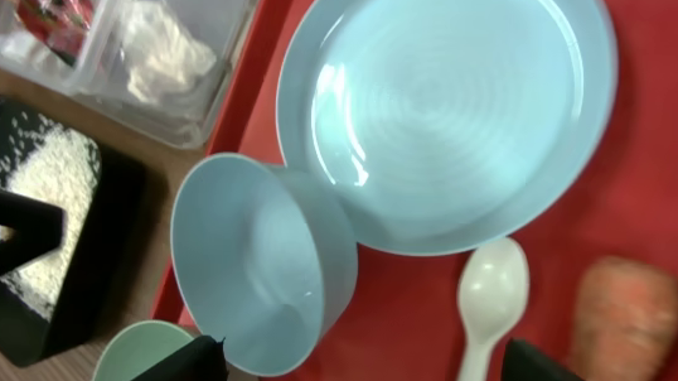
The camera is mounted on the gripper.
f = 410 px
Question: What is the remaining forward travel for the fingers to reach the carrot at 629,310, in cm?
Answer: 6.0 cm

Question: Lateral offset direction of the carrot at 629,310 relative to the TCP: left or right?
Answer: right

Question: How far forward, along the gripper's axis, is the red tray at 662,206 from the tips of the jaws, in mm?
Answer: 106 mm

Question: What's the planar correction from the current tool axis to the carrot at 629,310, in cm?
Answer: right 10.8 cm; down 3.5 cm

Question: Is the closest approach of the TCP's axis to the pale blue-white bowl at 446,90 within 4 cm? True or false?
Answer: false

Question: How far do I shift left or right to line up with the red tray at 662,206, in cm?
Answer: right 14.4 cm

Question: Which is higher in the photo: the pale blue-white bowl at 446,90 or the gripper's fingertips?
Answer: the pale blue-white bowl at 446,90

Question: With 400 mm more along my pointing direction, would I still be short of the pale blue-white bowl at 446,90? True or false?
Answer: false

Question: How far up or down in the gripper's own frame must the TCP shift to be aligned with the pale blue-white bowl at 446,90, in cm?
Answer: up 3.4 cm

